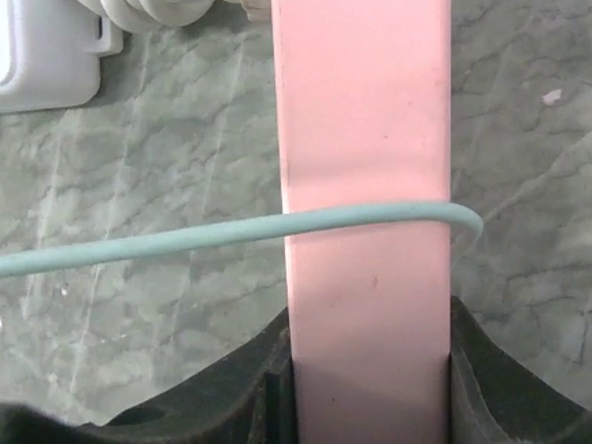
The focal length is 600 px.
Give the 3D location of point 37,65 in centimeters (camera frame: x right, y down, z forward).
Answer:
(-7.1, -4.4, 18.2)

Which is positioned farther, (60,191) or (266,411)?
(60,191)

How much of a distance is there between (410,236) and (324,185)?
1.6 centimetres

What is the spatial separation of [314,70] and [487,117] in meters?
0.066

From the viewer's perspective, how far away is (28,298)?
233 mm

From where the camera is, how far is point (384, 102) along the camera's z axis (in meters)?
0.091

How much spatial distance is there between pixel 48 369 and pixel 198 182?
9.5cm

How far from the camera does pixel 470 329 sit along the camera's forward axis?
11.0cm

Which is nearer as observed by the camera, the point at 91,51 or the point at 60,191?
the point at 91,51

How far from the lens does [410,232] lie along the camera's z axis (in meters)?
0.095

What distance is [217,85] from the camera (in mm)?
184

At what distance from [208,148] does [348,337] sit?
0.334 ft

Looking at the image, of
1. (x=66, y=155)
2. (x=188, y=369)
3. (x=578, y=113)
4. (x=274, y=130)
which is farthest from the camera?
(x=66, y=155)

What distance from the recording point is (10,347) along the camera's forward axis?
240 millimetres

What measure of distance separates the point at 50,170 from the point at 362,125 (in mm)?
160

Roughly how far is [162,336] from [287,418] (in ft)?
0.350

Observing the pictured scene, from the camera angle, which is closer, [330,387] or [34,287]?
[330,387]

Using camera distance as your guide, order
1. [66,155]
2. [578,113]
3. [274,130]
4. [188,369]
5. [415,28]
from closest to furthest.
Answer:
[415,28] < [578,113] < [274,130] < [188,369] < [66,155]

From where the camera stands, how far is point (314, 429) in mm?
104

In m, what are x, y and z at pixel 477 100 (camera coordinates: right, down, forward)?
(0.045, -0.030, 0.142)

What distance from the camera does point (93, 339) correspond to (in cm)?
21.7

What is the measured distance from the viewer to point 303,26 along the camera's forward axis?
0.091 m

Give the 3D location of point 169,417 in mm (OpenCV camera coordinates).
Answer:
(-15, 24, 76)
